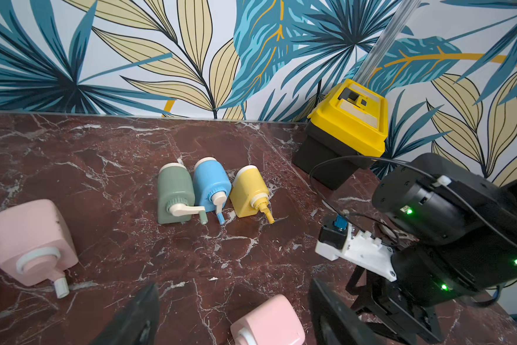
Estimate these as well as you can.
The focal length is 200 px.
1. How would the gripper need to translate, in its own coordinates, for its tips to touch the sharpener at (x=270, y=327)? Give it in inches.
2 in right; 6 in down; 3 in forward
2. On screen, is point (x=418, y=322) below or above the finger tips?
below
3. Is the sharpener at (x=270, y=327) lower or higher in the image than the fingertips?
lower
